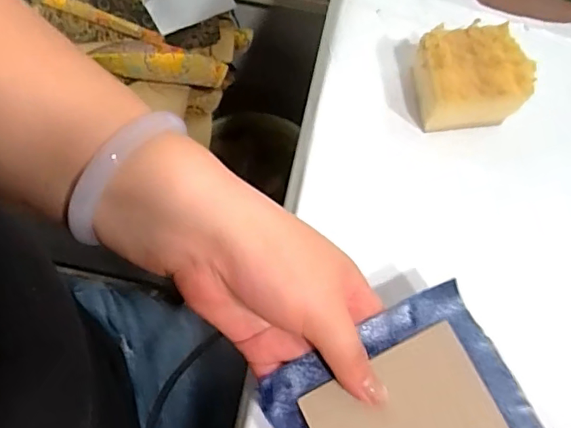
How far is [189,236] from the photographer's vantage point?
262 millimetres

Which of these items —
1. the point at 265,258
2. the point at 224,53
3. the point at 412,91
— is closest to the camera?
the point at 265,258

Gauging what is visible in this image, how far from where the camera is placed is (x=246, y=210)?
265 mm

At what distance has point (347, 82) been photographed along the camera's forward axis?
0.393 metres

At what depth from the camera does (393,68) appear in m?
0.400

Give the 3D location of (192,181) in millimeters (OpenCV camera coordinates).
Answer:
(-46, -16, 265)

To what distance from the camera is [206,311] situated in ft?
0.945

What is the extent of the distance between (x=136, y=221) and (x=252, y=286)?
2.61 inches

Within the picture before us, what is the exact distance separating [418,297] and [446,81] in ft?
0.469

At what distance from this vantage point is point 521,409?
29.3cm

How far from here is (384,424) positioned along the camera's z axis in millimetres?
290

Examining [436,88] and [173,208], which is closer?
[173,208]

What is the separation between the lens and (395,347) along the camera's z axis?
300 millimetres

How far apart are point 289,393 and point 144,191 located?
0.437 feet

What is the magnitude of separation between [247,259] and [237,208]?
2.6cm

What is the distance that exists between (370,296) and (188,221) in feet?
0.363

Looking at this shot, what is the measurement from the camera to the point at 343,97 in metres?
0.390

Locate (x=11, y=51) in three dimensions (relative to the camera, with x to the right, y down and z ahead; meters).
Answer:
(-0.137, -0.081, 0.269)

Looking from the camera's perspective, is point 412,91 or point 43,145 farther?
point 412,91

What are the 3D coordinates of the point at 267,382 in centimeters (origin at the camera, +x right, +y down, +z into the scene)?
(-1.0, 9.2, 29.4)

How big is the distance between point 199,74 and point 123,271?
1.161 feet

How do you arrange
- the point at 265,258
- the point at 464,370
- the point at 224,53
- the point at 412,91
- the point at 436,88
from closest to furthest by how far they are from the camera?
the point at 265,258, the point at 464,370, the point at 436,88, the point at 412,91, the point at 224,53

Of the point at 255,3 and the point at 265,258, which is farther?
the point at 255,3
